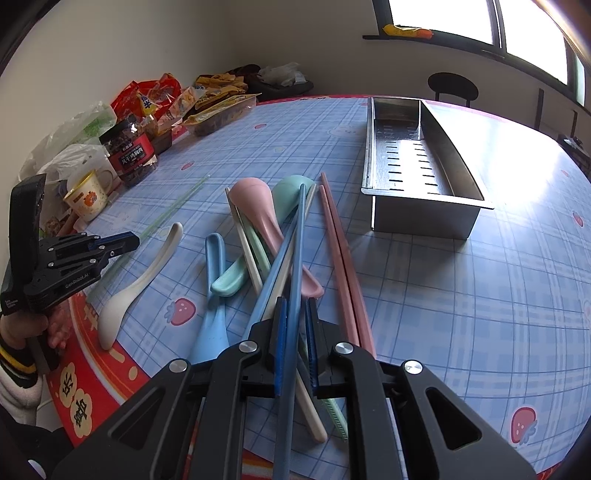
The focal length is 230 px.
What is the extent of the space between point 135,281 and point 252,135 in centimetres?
31.3

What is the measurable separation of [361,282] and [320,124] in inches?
11.81

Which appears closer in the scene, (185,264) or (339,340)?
(339,340)

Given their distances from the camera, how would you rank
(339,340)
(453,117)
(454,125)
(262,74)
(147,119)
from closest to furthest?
(339,340)
(454,125)
(453,117)
(147,119)
(262,74)

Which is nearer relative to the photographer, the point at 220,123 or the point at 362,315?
the point at 362,315

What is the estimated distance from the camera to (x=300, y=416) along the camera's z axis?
0.093 m

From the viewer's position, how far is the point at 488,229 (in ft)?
0.462

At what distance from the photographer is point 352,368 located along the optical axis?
2.45 inches

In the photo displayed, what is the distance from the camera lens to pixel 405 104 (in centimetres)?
28.7

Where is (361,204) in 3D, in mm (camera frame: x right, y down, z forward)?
(59, -36, 192)

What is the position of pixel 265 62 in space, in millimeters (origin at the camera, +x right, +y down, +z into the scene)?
(-168, -1084, 1018)

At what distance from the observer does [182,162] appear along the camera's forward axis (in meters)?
0.377

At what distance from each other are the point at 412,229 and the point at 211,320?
154mm

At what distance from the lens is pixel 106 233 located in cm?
28.0

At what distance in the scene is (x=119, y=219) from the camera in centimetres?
29.6

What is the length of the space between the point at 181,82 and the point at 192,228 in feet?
3.379

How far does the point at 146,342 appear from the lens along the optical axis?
14.1 cm
